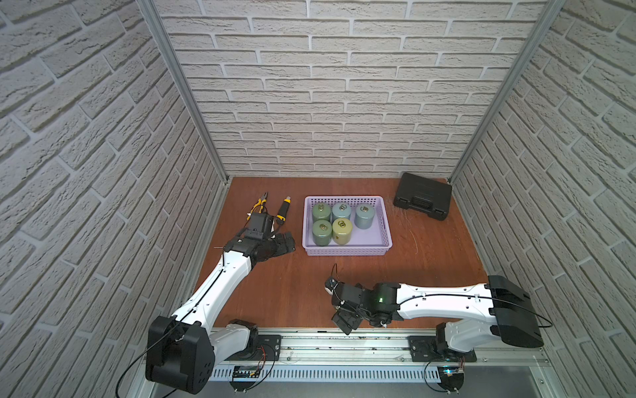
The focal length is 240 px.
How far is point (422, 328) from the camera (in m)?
0.808
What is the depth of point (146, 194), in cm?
72.6
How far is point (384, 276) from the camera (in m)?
0.908
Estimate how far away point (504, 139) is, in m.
0.917
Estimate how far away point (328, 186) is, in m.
1.207
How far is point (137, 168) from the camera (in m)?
0.688
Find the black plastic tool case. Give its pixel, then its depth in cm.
(433, 197), 108.6 cm
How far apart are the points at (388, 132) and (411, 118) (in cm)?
10.7
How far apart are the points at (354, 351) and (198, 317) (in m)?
0.534
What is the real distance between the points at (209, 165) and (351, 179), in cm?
69.1
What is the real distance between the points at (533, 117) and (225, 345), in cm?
111.3
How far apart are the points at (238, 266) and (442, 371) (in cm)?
68.9
